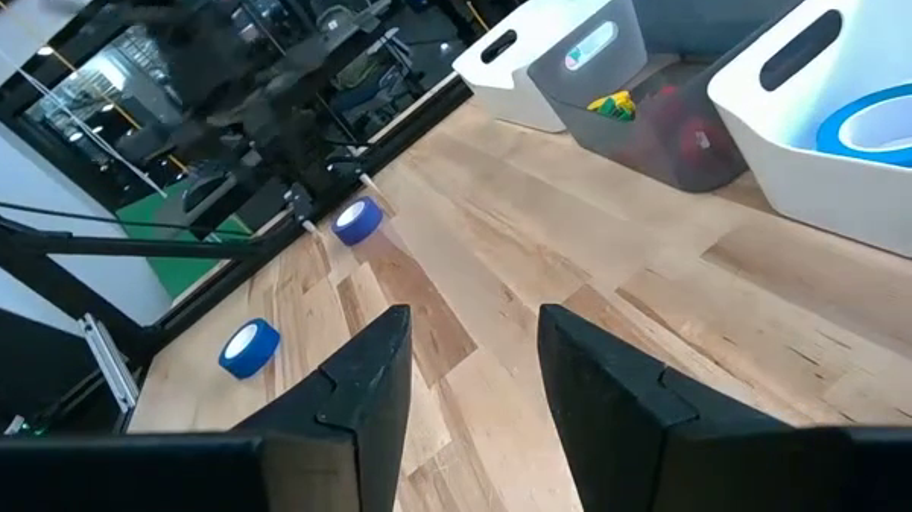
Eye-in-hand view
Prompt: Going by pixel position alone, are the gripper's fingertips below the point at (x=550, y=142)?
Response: yes

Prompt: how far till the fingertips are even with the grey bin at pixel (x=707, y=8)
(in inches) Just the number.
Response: 12.8

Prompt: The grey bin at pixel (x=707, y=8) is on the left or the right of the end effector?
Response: right

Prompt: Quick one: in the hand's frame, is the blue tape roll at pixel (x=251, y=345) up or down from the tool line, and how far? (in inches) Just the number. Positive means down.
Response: 8.7

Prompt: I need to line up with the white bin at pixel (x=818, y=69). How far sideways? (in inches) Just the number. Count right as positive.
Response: 7.9

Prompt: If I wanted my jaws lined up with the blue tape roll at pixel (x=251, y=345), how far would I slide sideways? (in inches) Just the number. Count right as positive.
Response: -7.7

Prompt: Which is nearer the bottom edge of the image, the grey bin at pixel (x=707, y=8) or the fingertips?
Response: the fingertips

